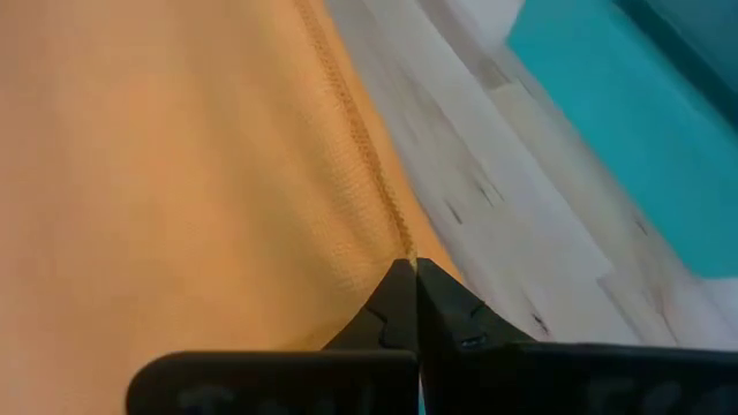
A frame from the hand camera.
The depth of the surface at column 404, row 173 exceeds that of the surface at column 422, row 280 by 5.5 inches.
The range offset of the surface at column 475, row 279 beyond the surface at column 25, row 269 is 2.0 inches.
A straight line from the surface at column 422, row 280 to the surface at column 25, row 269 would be 7.0 inches long.
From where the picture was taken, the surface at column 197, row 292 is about 6.7 inches away.
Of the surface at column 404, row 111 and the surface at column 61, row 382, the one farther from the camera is the surface at column 404, row 111.
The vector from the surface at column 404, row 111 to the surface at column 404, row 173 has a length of 1.9 inches.
